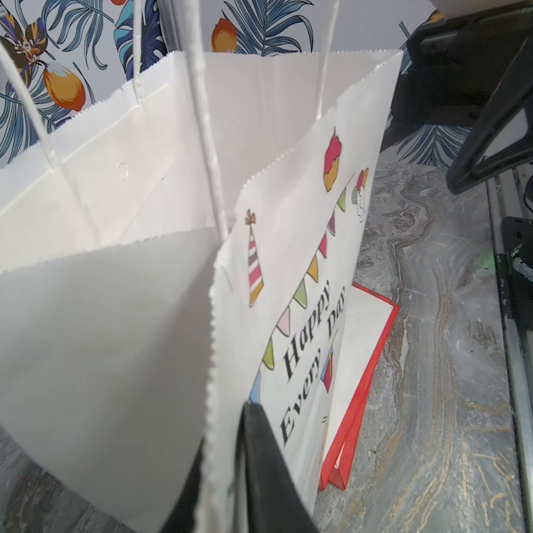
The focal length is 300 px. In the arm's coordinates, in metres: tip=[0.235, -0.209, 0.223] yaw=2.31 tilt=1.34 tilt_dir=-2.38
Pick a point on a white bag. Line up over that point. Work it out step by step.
White bag: at (49, 289)
Going straight down, the gripper lands at: (241, 420)
Gap right in the picture ~ -0.047 m
Gap up in the picture ~ 0.016 m
Picture right, in the arm's axes = (cos(yaw), sin(yaw)) = (cos(2.31), sin(2.31)) = (-0.674, 0.739)
Picture up, in the arm's axes = (-sin(yaw), cos(yaw)) = (-0.739, -0.674)
Move = gap right * picture right + gap up * picture up = -0.047 * (-0.674, 0.739) + 0.016 * (-0.739, -0.674) = (0.020, -0.046) m
New position = tip + move = (0.235, -0.209) + (0.020, -0.046) = (0.255, -0.255) m
Distance to move = sqrt(0.020**2 + (-0.046)**2) = 0.050 m
Already lined up (within 0.02 m)? 0.050 >= 0.02, so no
